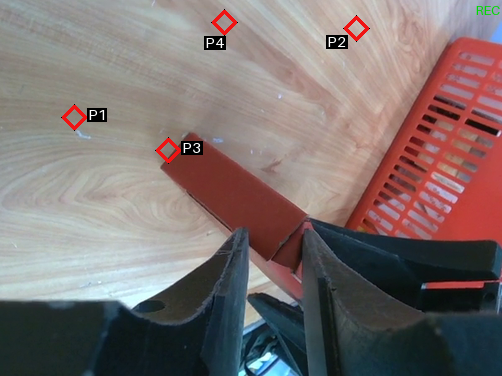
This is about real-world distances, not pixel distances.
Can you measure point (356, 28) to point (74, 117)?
207 mm
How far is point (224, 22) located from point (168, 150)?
67 mm
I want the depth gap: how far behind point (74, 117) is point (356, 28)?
120 mm
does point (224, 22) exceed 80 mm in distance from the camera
yes
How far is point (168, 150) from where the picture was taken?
185 mm
